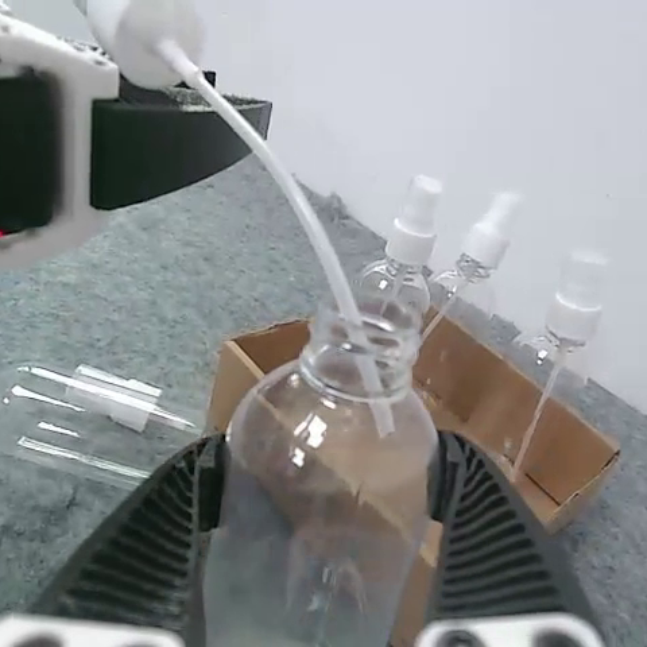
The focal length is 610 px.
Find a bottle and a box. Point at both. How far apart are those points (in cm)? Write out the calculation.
Bottle: pixel (317, 538), depth ~ 11.7 cm
Box: pixel (479, 398), depth ~ 37.7 cm
Gap across the image ~ 8.6 cm
Depth gap = 37.7 - 11.7 = 26.0 cm
Distance = sqrt(gap across the image**2 + depth gap**2) = sqrt(8.6**2 + 26.0**2) = 27.4 cm
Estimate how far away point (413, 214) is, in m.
0.29
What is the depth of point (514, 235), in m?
0.51
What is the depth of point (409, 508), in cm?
11.7
